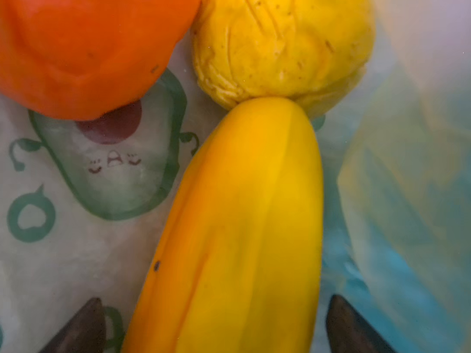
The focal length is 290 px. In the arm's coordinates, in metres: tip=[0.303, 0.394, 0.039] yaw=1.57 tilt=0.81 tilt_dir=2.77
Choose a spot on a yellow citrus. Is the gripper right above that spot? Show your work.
Yellow citrus: pixel (281, 14)
Where the gripper would land: (210, 312)
Offset right in the image ≈ 0.009 m
Offset up in the image ≈ 0.083 m
Image right, in the arm's axes = (cos(yaw), sin(yaw)) = (cos(1.57), sin(1.57)) = (0.001, 1.000)
Image up, in the arm's axes = (-sin(yaw), cos(yaw)) = (-1.000, 0.001)
Move = offset right × image right + offset up × image up = 0.009 × (0.001, 1.000) + 0.083 × (-1.000, 0.001) = (-0.083, 0.009) m
Goal = tip + move = (0.303, 0.394) + (-0.083, 0.009) = (0.220, 0.403) m
Distance to move = √((-0.083)² + 0.009²) = 0.083 m
Lined up (within 0.02 m)? 0.083 ≥ 0.02, so no
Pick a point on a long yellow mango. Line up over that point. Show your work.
Long yellow mango: pixel (227, 253)
Where the gripper would land: (210, 312)
Offset right in the image ≈ -0.006 m (measured parallel to the ground, though from here the point appears right of the landing spot)
Offset up in the image ≈ 0.019 m
Image right, in the arm's axes = (cos(yaw), sin(yaw)) = (cos(1.57), sin(1.57)) = (0.001, 1.000)
Image up, in the arm's axes = (-sin(yaw), cos(yaw)) = (-1.000, 0.001)
Move = offset right × image right + offset up × image up = -0.006 × (0.001, 1.000) + 0.019 × (-1.000, 0.001) = (-0.019, -0.006) m
Goal = tip + move = (0.303, 0.394) + (-0.019, -0.006) = (0.284, 0.388) m
Distance to move = √((-0.019)² + (-0.006)²) = 0.01992 m
Lined up before the move (within 0.02 m)? 0.01992 < 0.02, so yes
